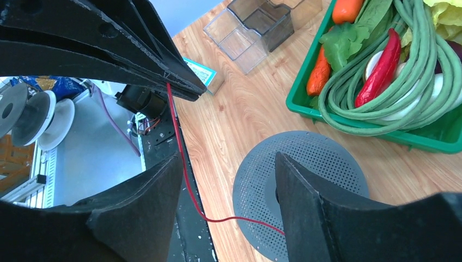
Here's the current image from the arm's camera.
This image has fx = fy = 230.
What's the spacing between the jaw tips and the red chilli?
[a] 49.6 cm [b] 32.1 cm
b
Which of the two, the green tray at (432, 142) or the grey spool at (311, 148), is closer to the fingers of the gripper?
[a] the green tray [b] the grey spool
b
